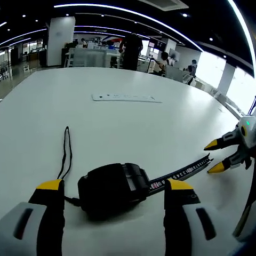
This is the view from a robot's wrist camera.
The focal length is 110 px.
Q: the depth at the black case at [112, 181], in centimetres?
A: 9.5 cm
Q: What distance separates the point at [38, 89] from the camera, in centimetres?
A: 36.0 cm
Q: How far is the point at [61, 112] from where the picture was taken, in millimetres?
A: 275 mm
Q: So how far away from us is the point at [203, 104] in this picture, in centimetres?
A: 73.7 cm
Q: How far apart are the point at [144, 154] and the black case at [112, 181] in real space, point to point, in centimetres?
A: 14.6 cm
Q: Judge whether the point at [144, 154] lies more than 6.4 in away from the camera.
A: yes
